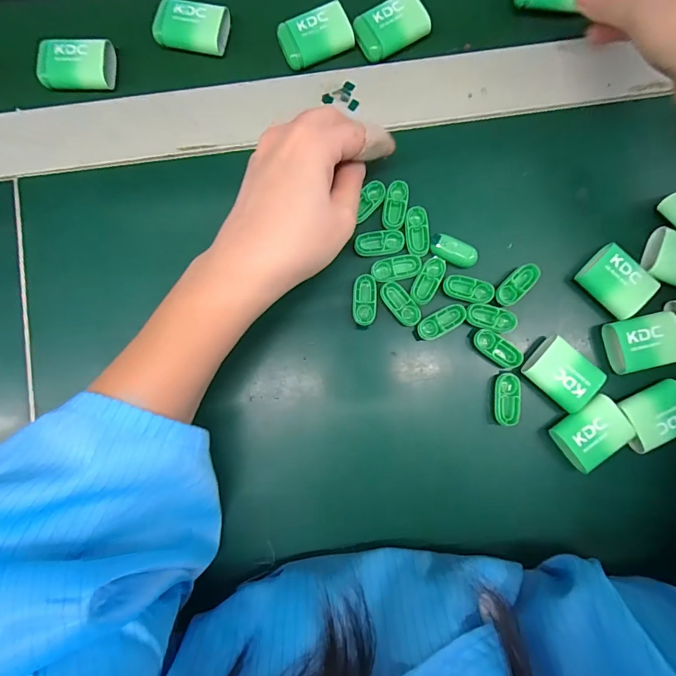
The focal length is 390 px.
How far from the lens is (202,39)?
0.28 meters

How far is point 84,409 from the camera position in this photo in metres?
0.19

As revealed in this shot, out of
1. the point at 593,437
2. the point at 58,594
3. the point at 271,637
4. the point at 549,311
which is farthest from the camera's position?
the point at 549,311

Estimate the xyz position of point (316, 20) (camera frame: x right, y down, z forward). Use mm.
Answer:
(-16, -229, 282)

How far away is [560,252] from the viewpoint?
27.7 centimetres

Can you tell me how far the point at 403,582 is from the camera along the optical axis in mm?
220

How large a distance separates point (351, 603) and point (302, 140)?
0.24 m

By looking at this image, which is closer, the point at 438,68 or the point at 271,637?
the point at 271,637

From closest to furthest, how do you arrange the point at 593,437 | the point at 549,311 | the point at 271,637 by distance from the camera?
the point at 271,637 < the point at 593,437 < the point at 549,311

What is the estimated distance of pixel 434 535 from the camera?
0.27 m

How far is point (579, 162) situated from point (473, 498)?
0.25 m

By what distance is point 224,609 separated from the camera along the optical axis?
0.21 meters

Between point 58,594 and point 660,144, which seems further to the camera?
point 660,144

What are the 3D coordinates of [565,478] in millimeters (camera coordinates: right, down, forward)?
(154, 95, 263)

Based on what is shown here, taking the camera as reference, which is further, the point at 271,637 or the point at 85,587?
the point at 271,637

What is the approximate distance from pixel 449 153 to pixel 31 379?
339 mm

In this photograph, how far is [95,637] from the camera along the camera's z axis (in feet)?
0.53

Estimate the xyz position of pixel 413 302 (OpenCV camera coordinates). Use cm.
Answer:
(5.2, -2.4, 26.5)

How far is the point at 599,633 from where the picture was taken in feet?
0.58

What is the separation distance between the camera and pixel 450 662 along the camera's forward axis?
0.577 ft

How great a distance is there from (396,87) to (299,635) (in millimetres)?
349

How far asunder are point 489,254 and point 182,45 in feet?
0.90

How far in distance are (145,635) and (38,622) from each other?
0.05 metres
